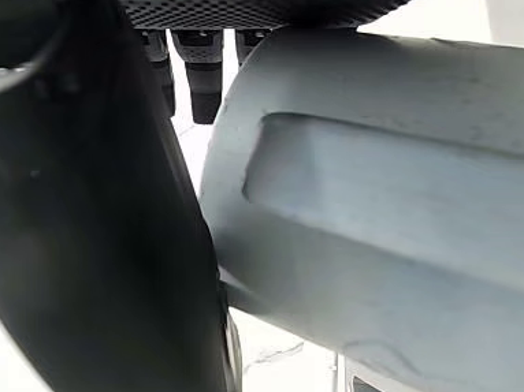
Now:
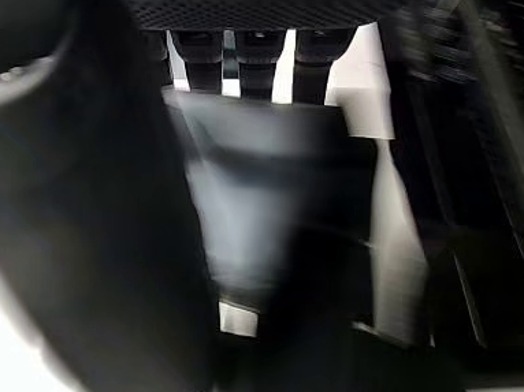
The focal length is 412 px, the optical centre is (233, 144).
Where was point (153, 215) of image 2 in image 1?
on the gripper
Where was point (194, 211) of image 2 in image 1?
on the gripper
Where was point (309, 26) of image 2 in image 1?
on the gripper
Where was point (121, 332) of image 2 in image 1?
on the gripper
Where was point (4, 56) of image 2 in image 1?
on the gripper
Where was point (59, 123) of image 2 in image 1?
on the gripper
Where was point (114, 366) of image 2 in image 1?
on the gripper
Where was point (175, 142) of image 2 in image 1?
on the gripper
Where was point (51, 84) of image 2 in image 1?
on the gripper
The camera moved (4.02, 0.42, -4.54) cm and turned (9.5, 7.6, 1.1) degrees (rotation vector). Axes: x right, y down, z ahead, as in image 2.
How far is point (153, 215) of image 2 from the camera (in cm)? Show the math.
Same point in image 1: it moves with the camera, so can't triangulate
Depth ≈ 6.2 cm
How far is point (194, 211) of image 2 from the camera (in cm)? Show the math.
Same point in image 1: it moves with the camera, so can't triangulate
Depth ≈ 7.3 cm
